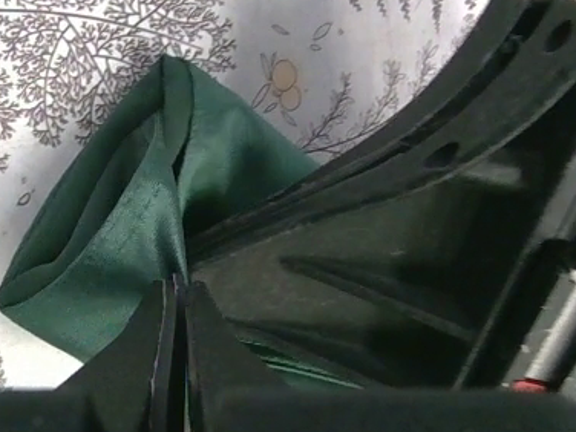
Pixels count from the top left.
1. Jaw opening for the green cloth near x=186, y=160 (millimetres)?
38 millimetres or so.
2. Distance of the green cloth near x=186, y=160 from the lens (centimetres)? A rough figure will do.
The depth is 17 centimetres.
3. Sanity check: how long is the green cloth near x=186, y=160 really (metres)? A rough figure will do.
I'd guess 0.08 metres.
